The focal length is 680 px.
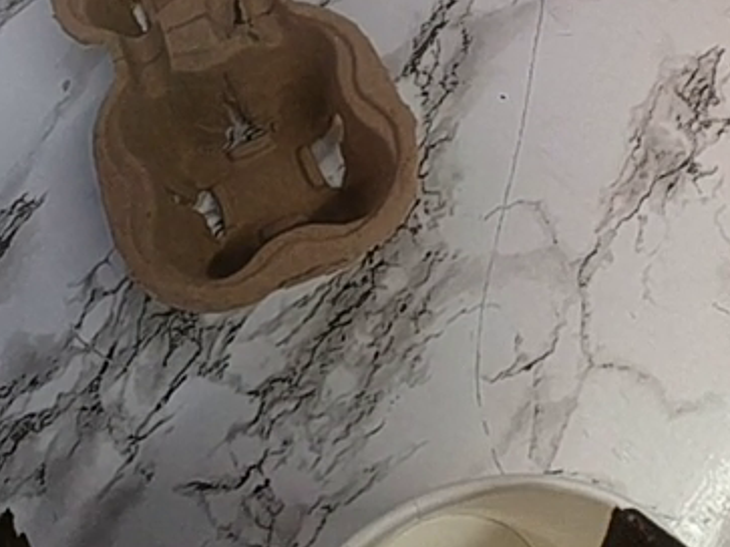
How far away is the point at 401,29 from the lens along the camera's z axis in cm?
27.7

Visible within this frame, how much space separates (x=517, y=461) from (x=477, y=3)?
0.624ft

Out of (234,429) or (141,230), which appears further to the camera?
(234,429)

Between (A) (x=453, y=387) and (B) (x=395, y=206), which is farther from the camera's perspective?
(A) (x=453, y=387)

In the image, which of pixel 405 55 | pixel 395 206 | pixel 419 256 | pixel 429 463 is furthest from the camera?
pixel 405 55

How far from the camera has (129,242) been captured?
0.206m

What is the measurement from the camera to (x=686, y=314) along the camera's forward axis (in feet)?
0.778

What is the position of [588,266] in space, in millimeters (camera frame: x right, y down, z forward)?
(83, -2, 244)

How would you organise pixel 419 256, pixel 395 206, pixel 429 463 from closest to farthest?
pixel 395 206 → pixel 429 463 → pixel 419 256

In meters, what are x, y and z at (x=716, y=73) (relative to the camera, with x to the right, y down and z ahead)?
(0.158, -0.085, 0.266)

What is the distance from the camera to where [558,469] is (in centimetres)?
22.4

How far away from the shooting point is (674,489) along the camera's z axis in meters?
0.219

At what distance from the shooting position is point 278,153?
25.9cm

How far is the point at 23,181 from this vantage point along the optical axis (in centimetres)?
26.4

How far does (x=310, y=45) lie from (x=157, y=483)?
0.551 feet

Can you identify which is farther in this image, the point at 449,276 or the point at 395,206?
the point at 449,276

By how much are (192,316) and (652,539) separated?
191mm

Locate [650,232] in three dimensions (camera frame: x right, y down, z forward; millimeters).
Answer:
(110, -14, 247)

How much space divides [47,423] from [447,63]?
0.705 feet

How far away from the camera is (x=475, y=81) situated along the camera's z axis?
268 millimetres

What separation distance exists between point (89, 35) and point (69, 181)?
6.4 cm

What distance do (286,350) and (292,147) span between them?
79 mm

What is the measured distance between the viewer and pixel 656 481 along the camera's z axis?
0.221 meters
